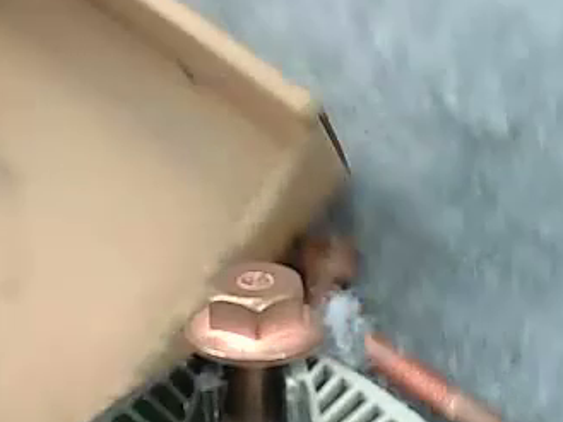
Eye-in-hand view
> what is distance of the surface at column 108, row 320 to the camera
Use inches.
Approximately 9.2 inches.
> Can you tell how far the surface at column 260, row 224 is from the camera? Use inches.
It's roughly 7.4 inches from the lens.
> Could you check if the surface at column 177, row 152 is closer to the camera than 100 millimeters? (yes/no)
No.
